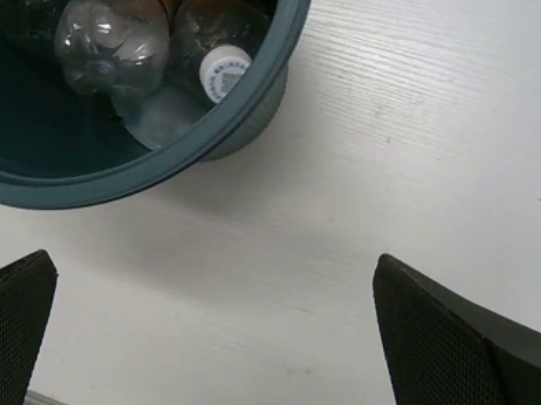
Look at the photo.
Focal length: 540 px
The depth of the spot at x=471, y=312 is 4.1 inches.
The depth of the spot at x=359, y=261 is 17.9 inches.
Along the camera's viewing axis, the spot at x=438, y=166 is 17.5 inches out.
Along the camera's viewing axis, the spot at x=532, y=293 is 17.2 inches out.
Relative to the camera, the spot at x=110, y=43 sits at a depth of 10.9 inches.
